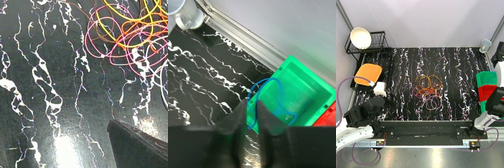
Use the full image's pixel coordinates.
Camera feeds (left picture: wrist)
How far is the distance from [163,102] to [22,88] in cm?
22.1

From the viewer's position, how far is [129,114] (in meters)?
0.384

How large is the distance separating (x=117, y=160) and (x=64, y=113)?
22.4cm

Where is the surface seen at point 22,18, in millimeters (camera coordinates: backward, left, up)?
(-383, 99, 105)

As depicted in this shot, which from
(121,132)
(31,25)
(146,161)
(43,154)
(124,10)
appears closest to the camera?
(146,161)

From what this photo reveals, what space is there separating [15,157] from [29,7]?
23.7cm

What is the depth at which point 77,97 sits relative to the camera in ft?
1.216

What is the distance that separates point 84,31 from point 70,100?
4.66 inches

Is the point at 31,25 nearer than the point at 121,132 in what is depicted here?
No

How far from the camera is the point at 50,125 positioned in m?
0.349

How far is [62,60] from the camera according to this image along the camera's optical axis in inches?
14.97

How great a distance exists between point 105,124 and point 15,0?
0.243 metres

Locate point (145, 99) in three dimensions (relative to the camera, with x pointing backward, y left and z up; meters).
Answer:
(-0.398, -0.094, -0.025)

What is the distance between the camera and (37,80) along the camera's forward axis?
0.361 metres

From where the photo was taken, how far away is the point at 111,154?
0.360m

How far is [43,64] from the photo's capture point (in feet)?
1.216

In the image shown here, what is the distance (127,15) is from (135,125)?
0.187 metres

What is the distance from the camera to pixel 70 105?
364 millimetres

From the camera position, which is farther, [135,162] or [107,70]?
[107,70]

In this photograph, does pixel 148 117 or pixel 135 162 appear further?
pixel 148 117

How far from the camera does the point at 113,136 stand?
0.148 metres

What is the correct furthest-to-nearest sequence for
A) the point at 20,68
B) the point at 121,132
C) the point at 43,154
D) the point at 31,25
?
the point at 31,25
the point at 20,68
the point at 43,154
the point at 121,132

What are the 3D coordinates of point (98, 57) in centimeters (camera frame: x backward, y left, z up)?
(-39.7, -2.1, 4.2)
